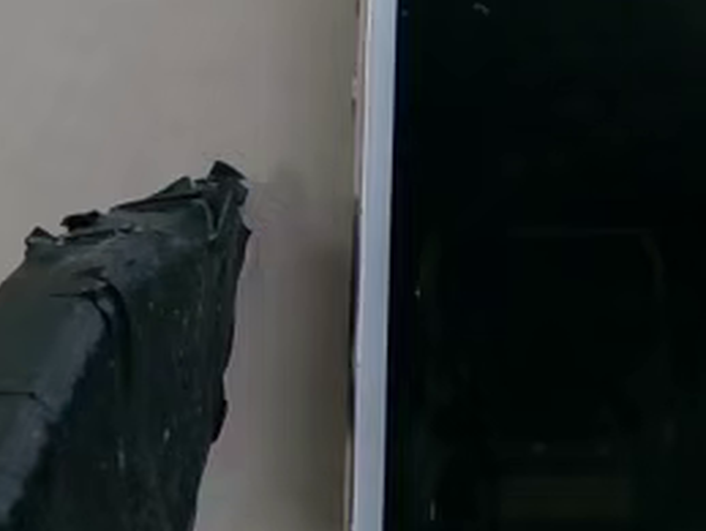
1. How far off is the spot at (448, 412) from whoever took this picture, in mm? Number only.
93
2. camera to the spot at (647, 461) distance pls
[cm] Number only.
9.0
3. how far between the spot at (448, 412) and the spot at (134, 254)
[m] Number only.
0.030
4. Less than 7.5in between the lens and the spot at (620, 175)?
yes
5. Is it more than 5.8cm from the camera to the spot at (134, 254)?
yes
